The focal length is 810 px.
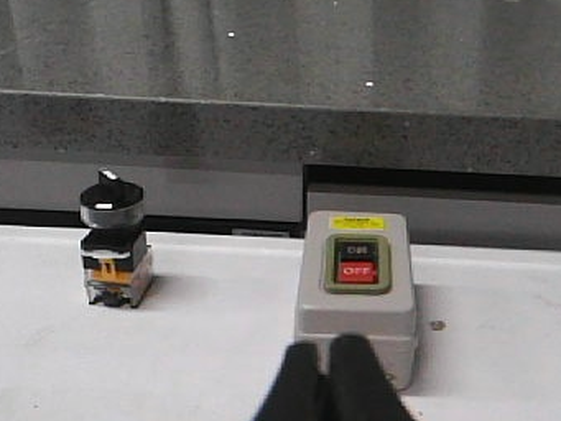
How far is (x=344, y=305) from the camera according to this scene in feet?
1.27

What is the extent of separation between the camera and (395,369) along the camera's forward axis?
0.40 m

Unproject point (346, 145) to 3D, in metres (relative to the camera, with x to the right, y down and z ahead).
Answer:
(0.041, -0.041, 0.503)

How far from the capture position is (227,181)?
0.54m

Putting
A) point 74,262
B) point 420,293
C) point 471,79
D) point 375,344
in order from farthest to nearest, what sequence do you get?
point 471,79 → point 74,262 → point 420,293 → point 375,344

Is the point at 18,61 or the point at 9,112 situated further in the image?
the point at 18,61

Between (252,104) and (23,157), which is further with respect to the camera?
(23,157)

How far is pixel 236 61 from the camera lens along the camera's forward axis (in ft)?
1.92

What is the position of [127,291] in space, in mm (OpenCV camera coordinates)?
(-85, 45, 462)

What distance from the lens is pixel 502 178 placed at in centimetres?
52.1

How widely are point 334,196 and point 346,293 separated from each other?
0.15 meters

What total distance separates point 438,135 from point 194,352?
195 mm

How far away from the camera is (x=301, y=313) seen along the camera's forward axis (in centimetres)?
38.6

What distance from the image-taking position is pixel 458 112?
488mm

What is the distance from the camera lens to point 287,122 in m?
0.50

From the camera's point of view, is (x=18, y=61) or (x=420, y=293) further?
(x=18, y=61)

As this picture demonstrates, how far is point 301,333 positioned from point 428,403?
72 millimetres

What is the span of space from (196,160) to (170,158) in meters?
0.02

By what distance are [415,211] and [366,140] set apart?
6.5cm

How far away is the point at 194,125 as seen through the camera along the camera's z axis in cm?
50.8

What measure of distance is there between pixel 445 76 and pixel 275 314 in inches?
8.43

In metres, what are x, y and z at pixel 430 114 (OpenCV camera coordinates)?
(0.091, -0.059, 0.489)

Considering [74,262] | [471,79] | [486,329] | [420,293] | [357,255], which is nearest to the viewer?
[357,255]
